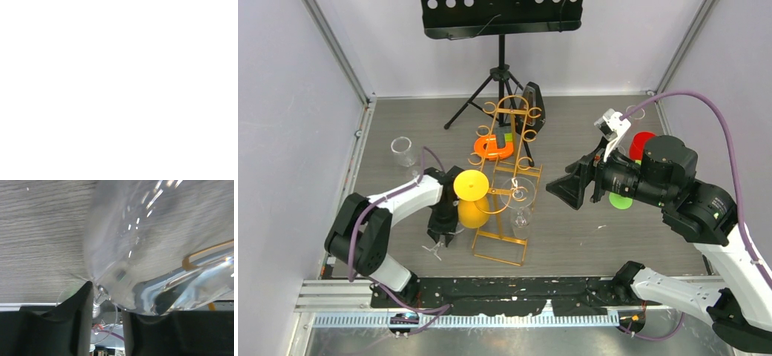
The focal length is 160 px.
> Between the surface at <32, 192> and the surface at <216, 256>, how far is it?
It's about 0.145 metres.
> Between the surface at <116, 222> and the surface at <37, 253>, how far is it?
It's about 0.086 metres.
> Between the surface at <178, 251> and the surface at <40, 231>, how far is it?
It's about 0.113 metres.
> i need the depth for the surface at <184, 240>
That's 0.121 metres.
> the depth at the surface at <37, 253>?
It's about 0.147 metres away.
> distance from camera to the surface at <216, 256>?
The camera is 0.134 metres from the surface at <216, 256>.
